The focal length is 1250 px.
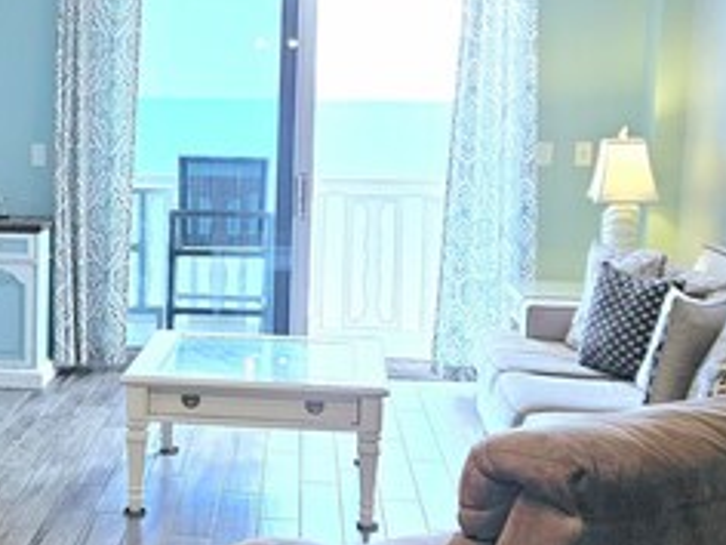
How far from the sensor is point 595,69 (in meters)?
6.23

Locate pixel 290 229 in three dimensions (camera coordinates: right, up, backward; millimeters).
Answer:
(-369, 218, -6286)

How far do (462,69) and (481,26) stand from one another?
0.72 feet

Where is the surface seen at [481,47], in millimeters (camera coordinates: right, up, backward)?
(555, 1078, -6079)

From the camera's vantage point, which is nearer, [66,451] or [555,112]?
[66,451]

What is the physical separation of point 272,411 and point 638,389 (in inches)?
47.7

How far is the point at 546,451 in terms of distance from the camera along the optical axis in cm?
184

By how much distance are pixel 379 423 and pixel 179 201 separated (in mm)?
2570

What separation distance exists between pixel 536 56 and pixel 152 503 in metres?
3.04

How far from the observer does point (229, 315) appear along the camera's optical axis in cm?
641

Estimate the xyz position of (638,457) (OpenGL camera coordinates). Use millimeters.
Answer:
(386, -262, -1874)

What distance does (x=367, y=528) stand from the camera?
13.4 feet

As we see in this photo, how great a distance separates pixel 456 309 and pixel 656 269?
1.67 m

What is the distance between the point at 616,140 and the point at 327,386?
7.63ft

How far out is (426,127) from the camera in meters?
6.59

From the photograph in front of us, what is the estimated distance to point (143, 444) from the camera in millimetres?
4135

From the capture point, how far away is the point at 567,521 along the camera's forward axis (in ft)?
6.01

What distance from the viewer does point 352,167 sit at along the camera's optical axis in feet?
21.8

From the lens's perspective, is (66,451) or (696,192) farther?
(696,192)

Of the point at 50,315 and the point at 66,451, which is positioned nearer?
the point at 66,451

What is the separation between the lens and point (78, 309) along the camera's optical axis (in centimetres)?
618
